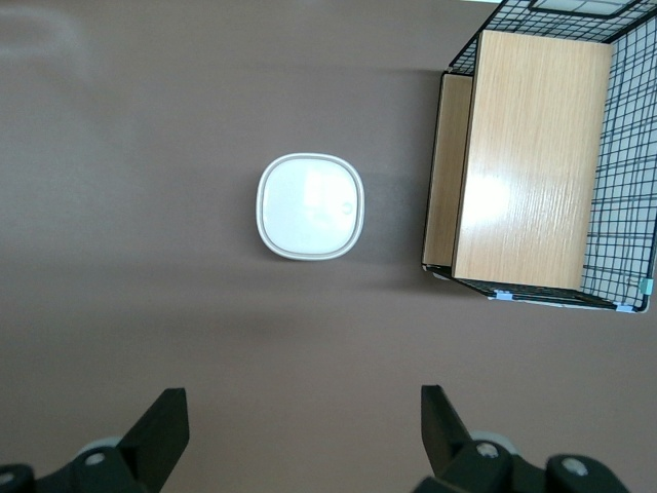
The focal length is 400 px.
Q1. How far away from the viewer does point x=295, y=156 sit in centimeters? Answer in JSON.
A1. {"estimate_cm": 48}

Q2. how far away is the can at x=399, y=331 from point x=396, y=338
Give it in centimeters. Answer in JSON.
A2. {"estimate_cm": null}

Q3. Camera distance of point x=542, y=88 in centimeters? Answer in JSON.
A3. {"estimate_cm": 46}

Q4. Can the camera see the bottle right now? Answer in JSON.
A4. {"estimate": false}

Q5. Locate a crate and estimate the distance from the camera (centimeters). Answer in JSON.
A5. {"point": [528, 165], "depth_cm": 46}

